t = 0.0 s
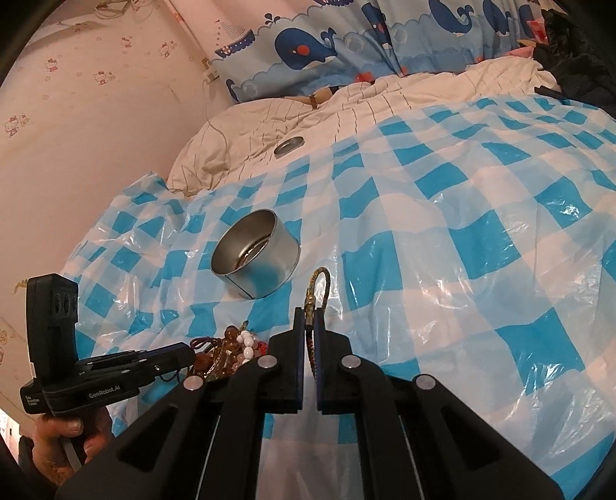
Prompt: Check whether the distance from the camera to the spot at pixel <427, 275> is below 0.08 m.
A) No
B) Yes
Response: A

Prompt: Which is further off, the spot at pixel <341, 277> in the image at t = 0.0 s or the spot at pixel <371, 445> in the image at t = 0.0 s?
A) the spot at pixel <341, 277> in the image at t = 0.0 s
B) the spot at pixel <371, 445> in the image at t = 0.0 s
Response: A

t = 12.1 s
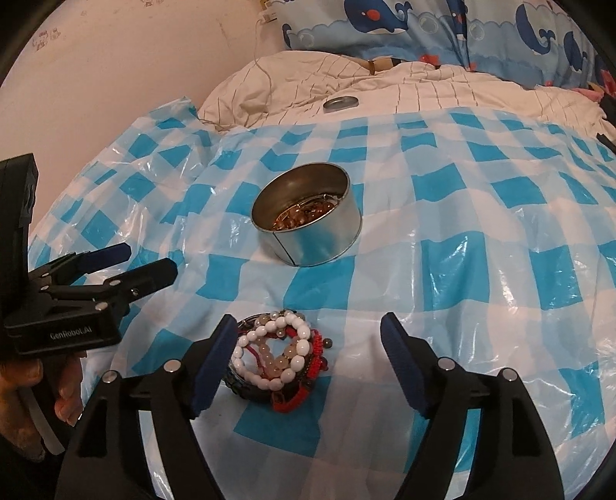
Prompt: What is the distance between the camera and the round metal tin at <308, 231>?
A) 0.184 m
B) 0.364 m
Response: A

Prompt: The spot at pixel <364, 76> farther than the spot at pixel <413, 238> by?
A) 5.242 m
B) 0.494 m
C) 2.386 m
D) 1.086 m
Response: B

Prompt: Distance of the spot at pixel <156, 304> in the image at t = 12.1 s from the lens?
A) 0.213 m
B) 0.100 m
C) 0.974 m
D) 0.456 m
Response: A

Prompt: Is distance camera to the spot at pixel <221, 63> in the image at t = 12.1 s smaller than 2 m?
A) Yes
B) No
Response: A

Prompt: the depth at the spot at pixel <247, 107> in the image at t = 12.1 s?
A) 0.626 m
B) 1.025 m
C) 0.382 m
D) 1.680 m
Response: A

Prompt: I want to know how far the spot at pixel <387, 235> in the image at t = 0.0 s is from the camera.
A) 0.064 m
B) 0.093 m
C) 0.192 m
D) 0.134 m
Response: C

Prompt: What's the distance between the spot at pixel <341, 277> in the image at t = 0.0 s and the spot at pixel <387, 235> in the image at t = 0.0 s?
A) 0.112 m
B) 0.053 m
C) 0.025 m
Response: B

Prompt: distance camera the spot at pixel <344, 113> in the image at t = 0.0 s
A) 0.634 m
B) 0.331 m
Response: A

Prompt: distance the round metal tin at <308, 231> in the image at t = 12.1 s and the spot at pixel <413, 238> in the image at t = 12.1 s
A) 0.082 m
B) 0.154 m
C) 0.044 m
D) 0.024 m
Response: A

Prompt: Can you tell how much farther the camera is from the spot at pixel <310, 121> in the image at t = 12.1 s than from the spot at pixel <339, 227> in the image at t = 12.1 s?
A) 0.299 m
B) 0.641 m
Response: A

